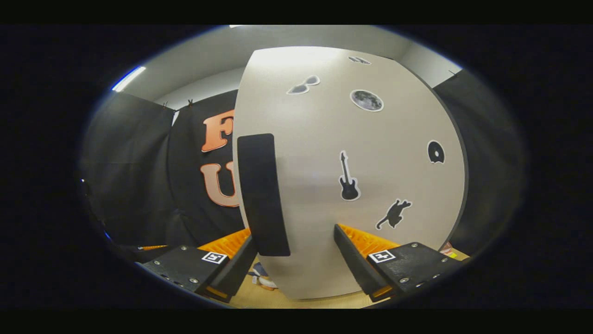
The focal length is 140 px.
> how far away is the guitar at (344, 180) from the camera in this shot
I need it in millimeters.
around 157mm
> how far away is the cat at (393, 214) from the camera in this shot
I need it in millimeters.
around 155mm
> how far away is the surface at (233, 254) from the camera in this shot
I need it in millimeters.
around 84mm
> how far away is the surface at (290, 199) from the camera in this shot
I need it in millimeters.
around 158mm
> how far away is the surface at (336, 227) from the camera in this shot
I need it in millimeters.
around 147mm
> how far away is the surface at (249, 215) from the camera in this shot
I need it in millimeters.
around 118mm
